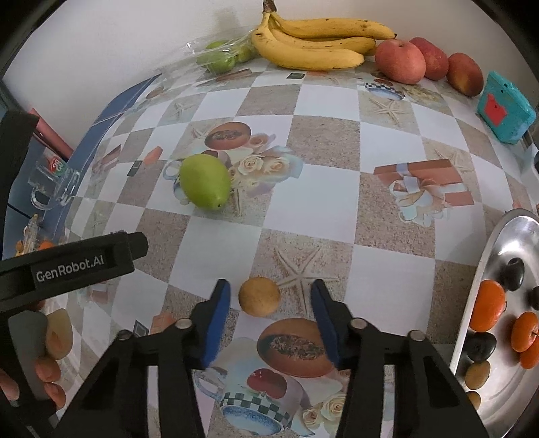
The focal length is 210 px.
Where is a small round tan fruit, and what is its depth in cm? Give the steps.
Location: (259, 297)
Edges: (238, 296), (280, 296)
Size in the image = 280 - 238 = 42 px
Actual size ≈ 2.4 cm
Depth = focal length × actual size / size in the image = 210 × 2.4 / 42 = 12.0 cm
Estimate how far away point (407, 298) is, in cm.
11.1
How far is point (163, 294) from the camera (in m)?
0.149
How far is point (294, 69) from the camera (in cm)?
22.2
